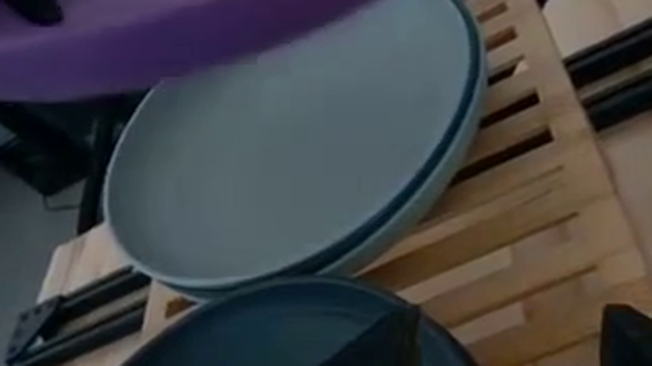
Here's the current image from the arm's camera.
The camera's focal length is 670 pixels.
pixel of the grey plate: column 291, row 136
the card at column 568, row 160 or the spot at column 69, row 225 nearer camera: No card in this image.
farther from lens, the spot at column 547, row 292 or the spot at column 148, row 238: spot at column 148, row 238
